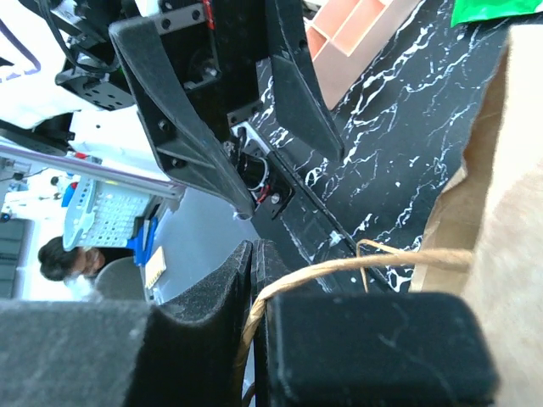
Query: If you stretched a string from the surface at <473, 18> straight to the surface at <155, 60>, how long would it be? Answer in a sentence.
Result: A string stretched from the surface at <473, 18> to the surface at <155, 60> would measure 392 millimetres.
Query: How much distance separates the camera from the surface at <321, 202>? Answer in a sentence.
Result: Seen from the camera, the surface at <321, 202> lies at a depth of 522 millimetres.
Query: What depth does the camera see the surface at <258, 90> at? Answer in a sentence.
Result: The surface at <258, 90> sits 253 millimetres from the camera.
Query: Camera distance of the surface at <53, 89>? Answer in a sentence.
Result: The camera sees the surface at <53, 89> at a depth of 336 millimetres.
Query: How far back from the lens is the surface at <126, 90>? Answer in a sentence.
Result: The surface at <126, 90> has a depth from the camera of 296 millimetres.
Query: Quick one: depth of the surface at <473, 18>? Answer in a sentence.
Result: Measured from the camera, the surface at <473, 18> is 387 millimetres away.
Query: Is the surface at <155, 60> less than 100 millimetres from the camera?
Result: No.
